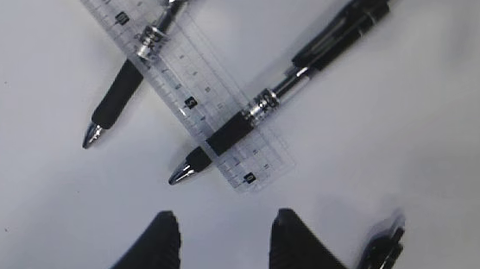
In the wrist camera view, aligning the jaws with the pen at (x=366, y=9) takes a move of 7 centimeters right and 4 centimeters up.
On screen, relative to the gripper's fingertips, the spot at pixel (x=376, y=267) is lower.
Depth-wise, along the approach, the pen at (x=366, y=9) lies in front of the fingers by 10 centimeters.
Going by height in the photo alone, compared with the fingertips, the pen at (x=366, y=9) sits higher.
